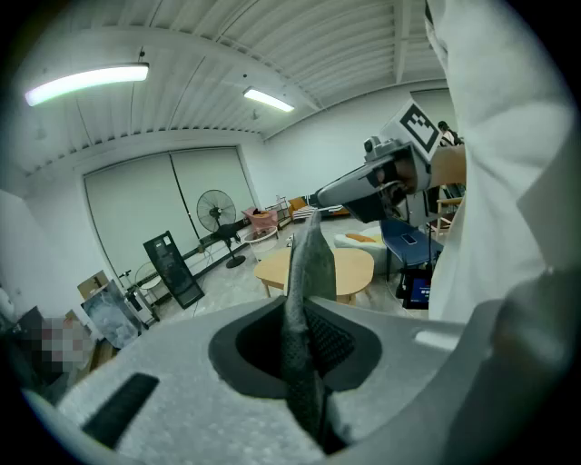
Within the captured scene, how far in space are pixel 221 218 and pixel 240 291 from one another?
146.0 cm

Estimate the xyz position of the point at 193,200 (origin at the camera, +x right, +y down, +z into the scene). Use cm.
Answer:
(-207.0, -62.5, 259.5)

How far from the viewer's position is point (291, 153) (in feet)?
12.327

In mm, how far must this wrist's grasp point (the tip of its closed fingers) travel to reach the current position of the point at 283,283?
914

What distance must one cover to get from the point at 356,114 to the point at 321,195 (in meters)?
3.910

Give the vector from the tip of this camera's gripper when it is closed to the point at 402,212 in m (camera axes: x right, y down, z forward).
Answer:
(0.140, -0.076, 0.038)

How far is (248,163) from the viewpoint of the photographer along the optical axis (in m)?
3.534

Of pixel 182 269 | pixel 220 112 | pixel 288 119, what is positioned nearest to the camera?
pixel 182 269

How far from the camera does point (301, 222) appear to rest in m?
3.945

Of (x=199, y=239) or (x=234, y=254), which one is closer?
(x=199, y=239)

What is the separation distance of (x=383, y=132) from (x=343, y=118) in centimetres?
382.8

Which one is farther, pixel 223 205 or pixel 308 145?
pixel 308 145

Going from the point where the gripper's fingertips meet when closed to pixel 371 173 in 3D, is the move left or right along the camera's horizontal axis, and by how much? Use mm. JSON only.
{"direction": "right", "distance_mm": 82}

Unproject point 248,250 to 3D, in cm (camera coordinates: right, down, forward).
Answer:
(-95.8, 49.6, 310.7)

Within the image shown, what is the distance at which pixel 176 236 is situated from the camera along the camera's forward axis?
7.541 feet

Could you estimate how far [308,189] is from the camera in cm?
391.9

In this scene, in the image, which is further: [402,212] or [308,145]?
[308,145]

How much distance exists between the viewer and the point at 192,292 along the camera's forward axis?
5.469ft

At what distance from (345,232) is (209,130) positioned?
3771 mm

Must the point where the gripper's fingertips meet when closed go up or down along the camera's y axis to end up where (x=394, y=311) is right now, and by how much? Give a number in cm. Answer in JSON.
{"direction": "down", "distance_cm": 61.1}

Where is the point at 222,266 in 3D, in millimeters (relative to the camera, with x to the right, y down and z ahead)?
(-1376, 780, 2628)

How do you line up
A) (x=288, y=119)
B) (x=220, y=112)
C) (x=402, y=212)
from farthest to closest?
(x=288, y=119)
(x=220, y=112)
(x=402, y=212)

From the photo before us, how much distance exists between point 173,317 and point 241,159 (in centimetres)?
388.5

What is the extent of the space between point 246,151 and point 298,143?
148.6 cm

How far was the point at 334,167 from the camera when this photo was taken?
3.309m

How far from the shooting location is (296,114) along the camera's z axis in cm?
309.5

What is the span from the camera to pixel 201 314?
1391 mm
